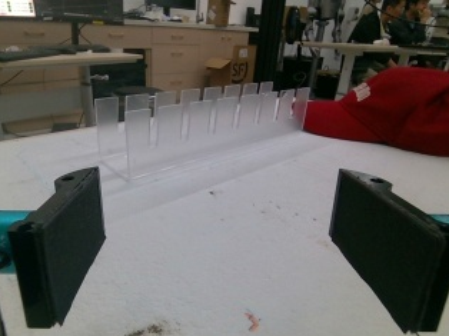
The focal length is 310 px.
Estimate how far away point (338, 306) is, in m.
0.170
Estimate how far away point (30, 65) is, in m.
1.262
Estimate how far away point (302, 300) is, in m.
0.174
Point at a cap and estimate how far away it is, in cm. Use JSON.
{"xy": [413, 107], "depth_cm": 40.7}
